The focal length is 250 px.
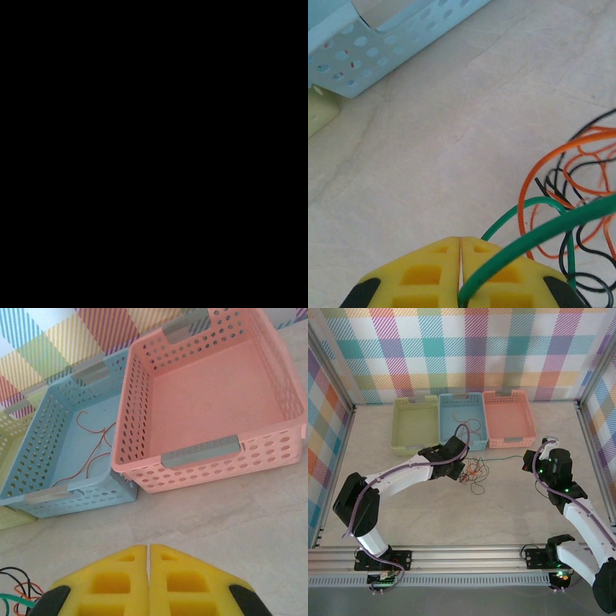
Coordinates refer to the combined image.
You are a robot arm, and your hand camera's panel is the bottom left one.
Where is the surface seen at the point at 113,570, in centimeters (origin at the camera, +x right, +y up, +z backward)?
(-1.2, -3.1, -7.1)

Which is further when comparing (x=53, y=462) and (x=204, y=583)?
(x=53, y=462)

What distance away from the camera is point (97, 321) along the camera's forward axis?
473 millimetres

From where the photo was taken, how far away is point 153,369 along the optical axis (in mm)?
492

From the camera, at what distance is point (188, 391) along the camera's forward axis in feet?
1.439

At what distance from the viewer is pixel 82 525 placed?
1.253 feet

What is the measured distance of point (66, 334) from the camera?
0.496 meters

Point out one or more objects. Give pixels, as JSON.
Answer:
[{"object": "thin red wire", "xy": [93, 452]}]

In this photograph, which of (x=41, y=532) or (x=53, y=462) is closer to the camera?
(x=41, y=532)

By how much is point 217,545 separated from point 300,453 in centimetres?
13.2

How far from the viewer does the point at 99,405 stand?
0.549 meters

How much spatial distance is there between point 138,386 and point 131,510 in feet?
0.687

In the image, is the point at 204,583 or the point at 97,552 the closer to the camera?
the point at 204,583

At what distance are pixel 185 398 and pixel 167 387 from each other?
5.8 cm

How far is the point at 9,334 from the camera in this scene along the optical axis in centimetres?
50.5

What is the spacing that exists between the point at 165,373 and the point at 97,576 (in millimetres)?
476

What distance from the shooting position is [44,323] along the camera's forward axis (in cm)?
48.1

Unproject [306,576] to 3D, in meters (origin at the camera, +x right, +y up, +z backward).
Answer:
(0.136, -0.102, -0.227)
